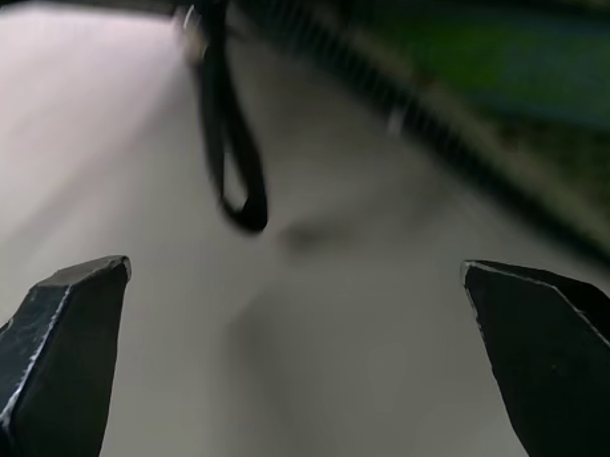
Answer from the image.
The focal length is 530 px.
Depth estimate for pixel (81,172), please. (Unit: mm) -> Looks like 173 mm.
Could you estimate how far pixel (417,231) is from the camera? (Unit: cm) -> Depth: 14.0 cm.
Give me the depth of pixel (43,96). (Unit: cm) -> Somewhere near 19.5 cm.
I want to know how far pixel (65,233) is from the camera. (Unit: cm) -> The camera is 15.9 cm from pixel (65,233).
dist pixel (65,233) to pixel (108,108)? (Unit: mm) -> That's roughly 54 mm.
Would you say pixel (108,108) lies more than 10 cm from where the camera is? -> Yes.
